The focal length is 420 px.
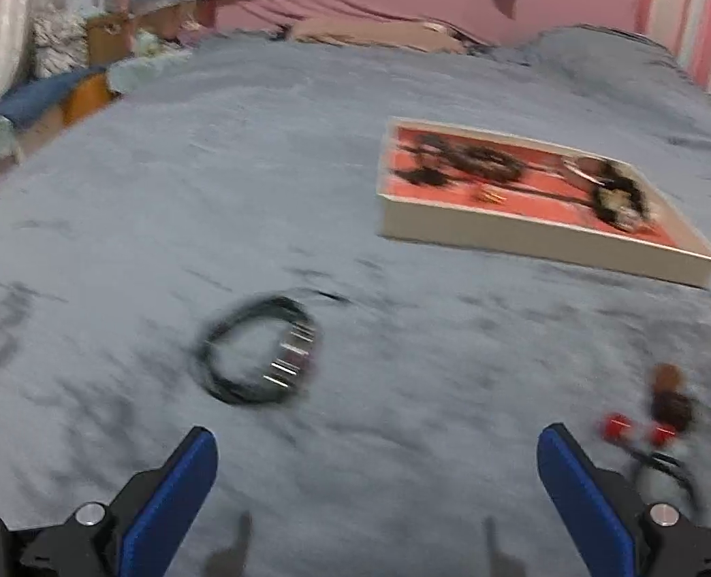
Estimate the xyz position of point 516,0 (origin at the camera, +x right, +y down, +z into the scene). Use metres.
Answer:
(0.697, -1.306, 1.452)

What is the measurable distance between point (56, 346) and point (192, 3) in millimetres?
1908

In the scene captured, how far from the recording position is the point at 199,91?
72.1 cm

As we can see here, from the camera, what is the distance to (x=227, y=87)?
2.443 ft

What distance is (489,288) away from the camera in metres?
0.286

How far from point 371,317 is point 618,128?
87.6 centimetres

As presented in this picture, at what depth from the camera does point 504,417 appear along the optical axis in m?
0.202

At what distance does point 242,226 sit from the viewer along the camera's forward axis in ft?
1.098

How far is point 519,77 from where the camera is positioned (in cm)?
109.2

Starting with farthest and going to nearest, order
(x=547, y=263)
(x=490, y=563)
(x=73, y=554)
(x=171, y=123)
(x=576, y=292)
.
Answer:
1. (x=171, y=123)
2. (x=547, y=263)
3. (x=576, y=292)
4. (x=490, y=563)
5. (x=73, y=554)

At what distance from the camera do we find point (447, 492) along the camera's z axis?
0.170 meters

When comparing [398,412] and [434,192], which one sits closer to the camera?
[398,412]

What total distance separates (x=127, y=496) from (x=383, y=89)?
0.814 meters

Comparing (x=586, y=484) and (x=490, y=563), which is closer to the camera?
(x=586, y=484)

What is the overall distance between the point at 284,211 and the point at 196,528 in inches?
10.49

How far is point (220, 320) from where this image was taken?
0.803ft

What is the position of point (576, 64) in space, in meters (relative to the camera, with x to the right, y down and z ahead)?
(0.758, -0.799, 1.167)

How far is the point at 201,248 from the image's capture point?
309 mm

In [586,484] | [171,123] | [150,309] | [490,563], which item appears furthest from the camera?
[171,123]

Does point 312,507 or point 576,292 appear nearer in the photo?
point 312,507

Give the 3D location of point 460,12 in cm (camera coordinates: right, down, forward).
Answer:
(43.7, -121.2, 150.3)

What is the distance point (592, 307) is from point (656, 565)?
262 millimetres

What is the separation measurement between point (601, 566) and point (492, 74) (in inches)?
49.36
